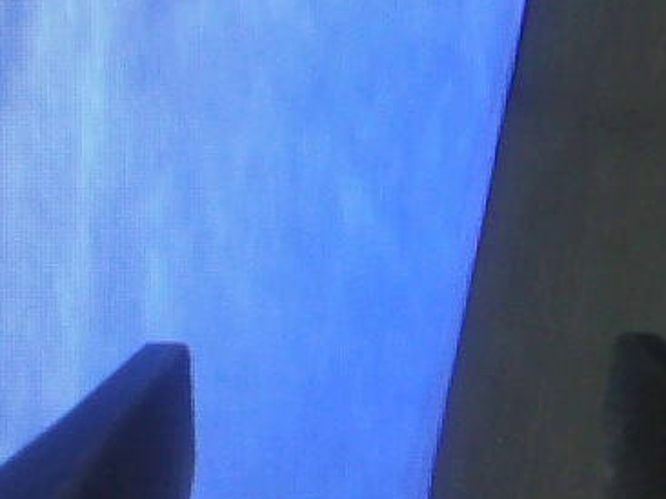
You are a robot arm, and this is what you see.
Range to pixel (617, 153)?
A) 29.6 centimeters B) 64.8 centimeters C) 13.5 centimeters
A) 29.6 centimeters
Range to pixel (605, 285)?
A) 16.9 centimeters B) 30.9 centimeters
B) 30.9 centimeters
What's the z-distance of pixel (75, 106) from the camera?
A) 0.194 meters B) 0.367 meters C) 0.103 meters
B) 0.367 meters
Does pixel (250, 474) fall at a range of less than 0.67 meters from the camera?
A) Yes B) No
A) Yes
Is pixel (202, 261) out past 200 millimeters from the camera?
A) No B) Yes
B) Yes
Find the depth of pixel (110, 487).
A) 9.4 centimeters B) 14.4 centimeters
A) 9.4 centimeters
